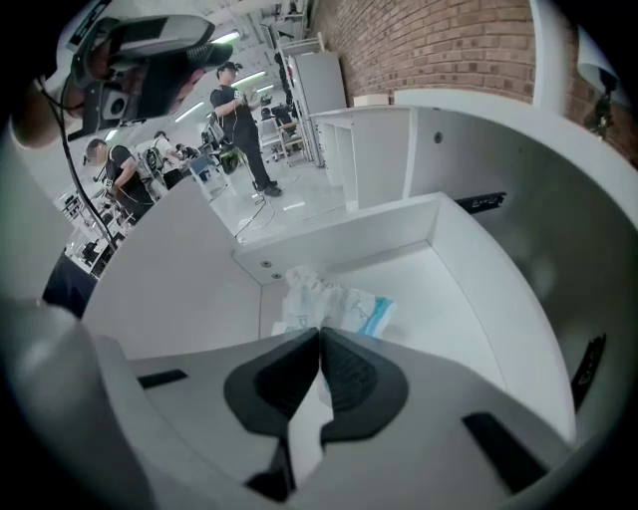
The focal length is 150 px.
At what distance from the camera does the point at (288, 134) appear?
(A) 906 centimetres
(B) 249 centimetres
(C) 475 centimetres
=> B
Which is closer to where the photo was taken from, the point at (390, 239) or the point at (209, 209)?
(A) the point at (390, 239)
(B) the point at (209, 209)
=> B
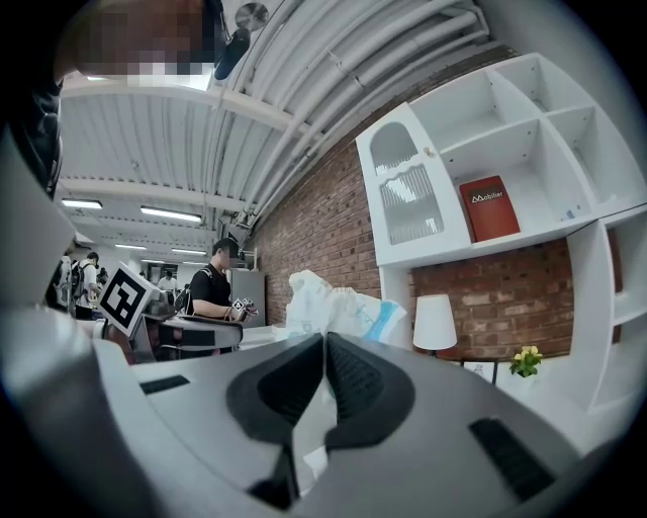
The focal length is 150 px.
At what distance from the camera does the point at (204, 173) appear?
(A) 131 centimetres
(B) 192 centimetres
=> B
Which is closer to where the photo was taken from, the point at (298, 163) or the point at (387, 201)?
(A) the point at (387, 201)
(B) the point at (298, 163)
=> A
